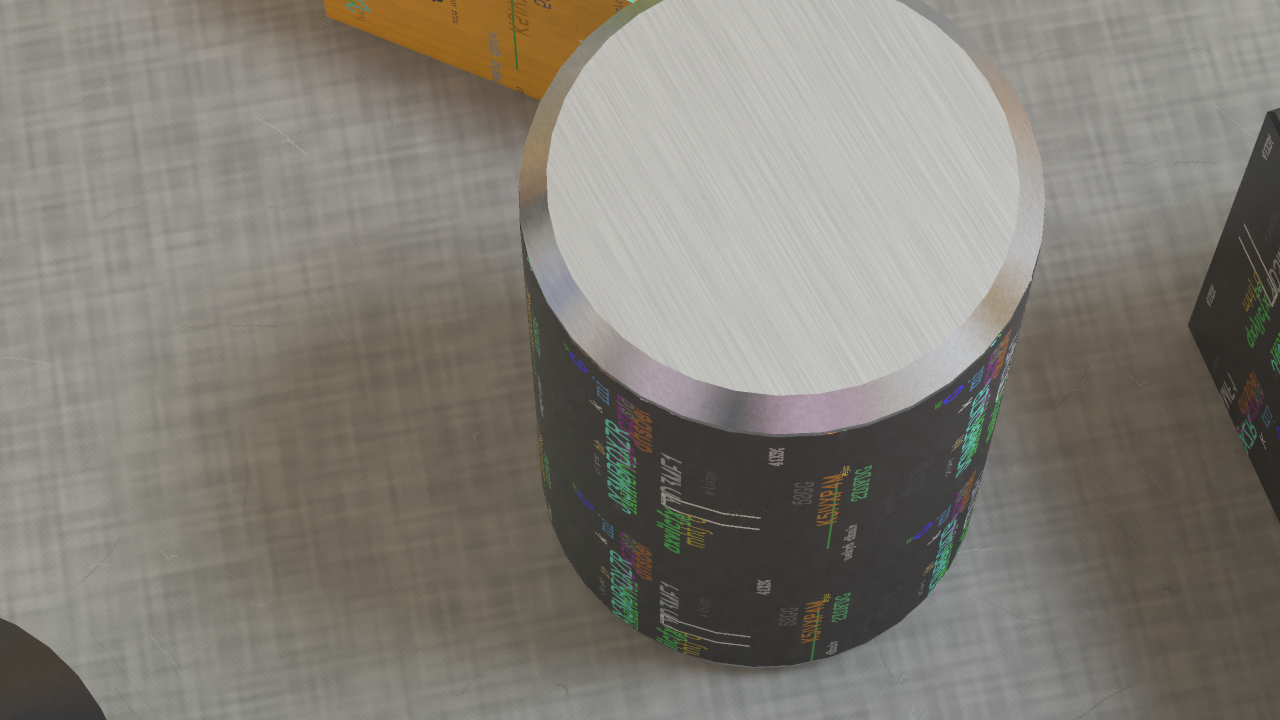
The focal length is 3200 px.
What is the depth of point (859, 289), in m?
0.439
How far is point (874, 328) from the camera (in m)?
0.437
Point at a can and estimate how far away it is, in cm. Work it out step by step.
Pixel: (772, 312)
Edges: (529, 334), (1018, 334)
Size in pixels = 1018 - 529 = 489 px
Actual size ≈ 7.1 cm
Distance = focal length × actual size / size in pixels = 3200 × 7.1 / 489 = 46.5 cm
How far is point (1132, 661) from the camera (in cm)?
53.3
